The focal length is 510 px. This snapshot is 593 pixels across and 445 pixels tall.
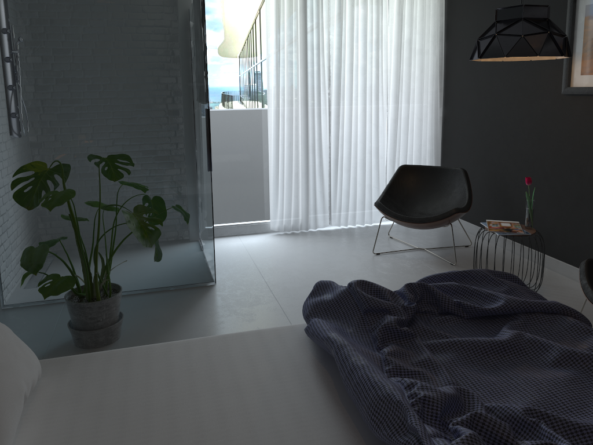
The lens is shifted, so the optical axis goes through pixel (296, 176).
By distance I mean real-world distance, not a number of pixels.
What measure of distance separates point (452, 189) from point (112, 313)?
9.82ft

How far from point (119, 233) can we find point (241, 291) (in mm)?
928

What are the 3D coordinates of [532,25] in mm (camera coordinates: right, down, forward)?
(1422, -913, 3083)

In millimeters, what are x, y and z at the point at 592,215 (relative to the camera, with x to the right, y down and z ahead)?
(2045, 269, 3532)

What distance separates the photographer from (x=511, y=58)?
11.7 ft

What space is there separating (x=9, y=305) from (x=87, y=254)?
0.58m

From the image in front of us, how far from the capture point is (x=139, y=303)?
3.41 m

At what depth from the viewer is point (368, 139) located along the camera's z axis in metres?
5.12

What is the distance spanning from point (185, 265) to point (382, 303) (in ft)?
6.94

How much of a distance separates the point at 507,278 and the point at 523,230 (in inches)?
55.9

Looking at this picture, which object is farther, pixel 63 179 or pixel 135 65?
pixel 135 65

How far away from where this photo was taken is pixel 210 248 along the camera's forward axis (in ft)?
12.1

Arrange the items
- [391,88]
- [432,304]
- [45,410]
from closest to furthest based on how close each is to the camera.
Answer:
[45,410] < [432,304] < [391,88]

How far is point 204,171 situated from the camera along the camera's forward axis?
3.58 metres

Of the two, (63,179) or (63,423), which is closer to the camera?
(63,423)

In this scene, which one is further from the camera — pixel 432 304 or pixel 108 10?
pixel 108 10

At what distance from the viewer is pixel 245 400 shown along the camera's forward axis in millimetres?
1611

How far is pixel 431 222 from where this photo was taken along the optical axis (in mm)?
4012

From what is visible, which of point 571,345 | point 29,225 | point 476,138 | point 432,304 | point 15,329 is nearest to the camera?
point 571,345

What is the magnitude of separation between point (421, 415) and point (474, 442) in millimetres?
275

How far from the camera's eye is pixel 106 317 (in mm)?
2830

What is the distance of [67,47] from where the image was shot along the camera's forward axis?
10.6 ft

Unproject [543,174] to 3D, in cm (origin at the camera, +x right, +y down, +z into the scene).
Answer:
(191, -2, 396)
